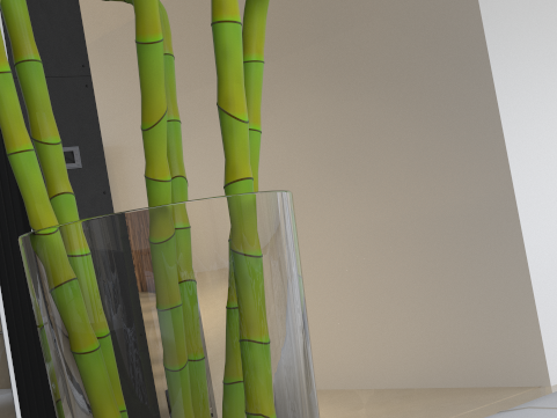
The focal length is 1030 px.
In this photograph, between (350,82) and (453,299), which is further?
(350,82)

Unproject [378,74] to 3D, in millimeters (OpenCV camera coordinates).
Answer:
(583, -788, 6046)

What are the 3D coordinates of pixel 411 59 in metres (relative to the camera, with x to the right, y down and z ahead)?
(0.75, -0.85, 5.84)

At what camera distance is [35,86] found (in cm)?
79

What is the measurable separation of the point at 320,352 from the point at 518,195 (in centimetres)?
188

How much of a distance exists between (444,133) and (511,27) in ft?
2.21

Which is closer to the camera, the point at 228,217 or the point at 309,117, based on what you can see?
the point at 228,217

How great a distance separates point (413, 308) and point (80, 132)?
3.17 meters

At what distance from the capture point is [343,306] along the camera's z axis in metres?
6.47

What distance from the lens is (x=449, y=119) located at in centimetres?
568

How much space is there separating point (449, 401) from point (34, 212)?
195 inches

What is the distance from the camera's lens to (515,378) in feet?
18.1

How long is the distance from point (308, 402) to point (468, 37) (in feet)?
16.5

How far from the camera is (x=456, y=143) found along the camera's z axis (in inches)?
223

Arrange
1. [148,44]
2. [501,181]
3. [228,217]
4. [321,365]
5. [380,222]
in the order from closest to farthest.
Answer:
[148,44] → [228,217] → [501,181] → [380,222] → [321,365]

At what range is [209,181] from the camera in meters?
7.39

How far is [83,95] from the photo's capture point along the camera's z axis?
11.0 feet

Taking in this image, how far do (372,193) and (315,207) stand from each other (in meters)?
0.51

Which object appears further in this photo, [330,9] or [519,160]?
[330,9]

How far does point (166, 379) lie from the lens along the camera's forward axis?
2.14 feet

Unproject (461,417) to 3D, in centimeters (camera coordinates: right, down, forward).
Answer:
(87, 99, 491)

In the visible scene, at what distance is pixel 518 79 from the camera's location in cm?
557

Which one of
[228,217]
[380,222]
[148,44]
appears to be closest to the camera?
[148,44]
